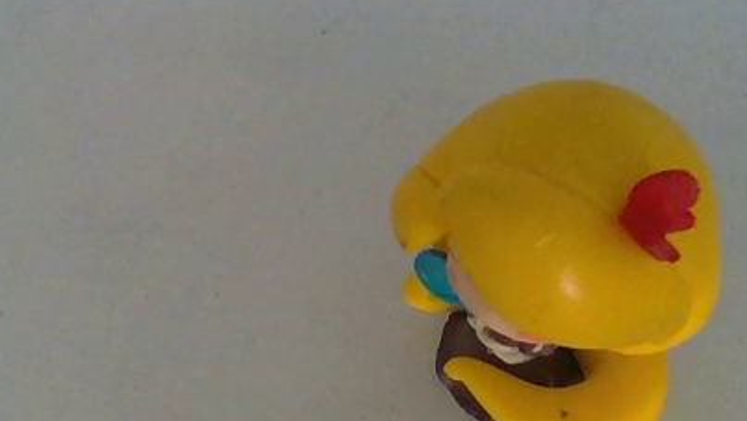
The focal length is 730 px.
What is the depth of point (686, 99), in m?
0.14
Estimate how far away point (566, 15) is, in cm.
16.4
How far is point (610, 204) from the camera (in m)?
0.08
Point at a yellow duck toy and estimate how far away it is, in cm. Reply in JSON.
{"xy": [555, 223], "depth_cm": 8.1}
